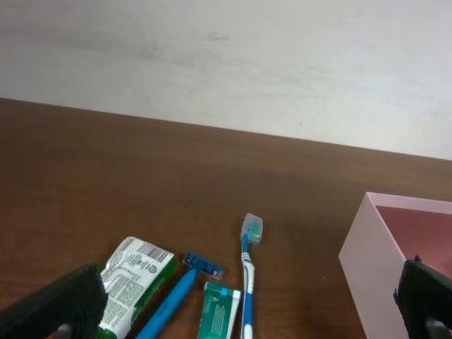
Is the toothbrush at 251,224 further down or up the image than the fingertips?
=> up
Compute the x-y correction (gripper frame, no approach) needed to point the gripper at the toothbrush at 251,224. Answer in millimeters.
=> 3 left / 144 down
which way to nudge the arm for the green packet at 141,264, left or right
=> left
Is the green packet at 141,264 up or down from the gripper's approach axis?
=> down
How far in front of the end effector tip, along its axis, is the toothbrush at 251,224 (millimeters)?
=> 224
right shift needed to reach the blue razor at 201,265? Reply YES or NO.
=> NO
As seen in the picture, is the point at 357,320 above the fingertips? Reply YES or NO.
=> NO
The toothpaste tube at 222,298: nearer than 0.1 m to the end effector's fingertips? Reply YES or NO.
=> NO
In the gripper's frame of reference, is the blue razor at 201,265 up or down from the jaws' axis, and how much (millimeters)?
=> 144 down
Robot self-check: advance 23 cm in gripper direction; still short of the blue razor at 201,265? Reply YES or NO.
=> NO
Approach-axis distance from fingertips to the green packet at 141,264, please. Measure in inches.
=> 5.1
